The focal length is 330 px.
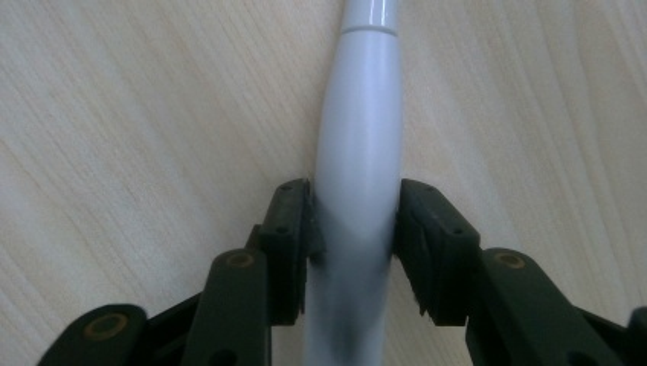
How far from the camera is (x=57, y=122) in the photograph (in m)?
0.10

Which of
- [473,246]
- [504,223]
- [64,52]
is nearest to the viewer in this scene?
[473,246]

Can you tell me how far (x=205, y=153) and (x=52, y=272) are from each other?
0.07m

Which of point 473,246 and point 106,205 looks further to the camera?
point 106,205

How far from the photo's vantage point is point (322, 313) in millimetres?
91

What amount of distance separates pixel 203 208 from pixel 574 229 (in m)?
0.14

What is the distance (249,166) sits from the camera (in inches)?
4.46

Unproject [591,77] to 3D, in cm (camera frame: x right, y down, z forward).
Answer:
(9.7, -3.8, 11.9)

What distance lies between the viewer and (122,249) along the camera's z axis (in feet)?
0.38

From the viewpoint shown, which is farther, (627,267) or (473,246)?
(627,267)

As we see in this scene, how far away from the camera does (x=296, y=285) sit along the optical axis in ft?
0.24

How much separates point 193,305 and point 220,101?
67 millimetres

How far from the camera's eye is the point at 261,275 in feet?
0.21

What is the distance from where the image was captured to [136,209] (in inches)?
4.42

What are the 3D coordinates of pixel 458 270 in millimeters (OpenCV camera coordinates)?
(29, 19, 71)

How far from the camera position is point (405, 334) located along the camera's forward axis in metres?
0.13

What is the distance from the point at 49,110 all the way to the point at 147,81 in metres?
0.03

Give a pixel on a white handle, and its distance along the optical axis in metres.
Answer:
(359,153), 0.083 metres
